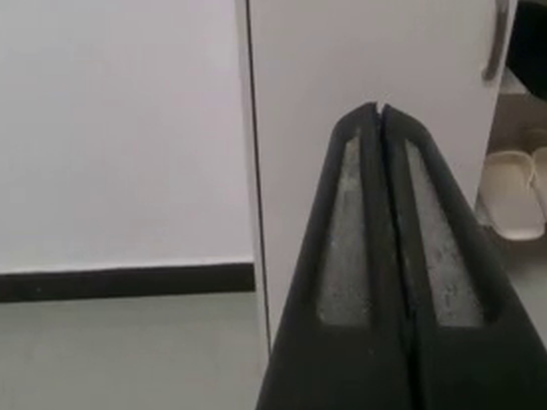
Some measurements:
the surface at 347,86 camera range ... 0.538 meters
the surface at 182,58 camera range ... 0.795 meters
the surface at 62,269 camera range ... 1.029 meters
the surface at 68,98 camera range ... 0.829 meters
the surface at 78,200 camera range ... 0.941 meters
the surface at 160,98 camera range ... 0.832 meters
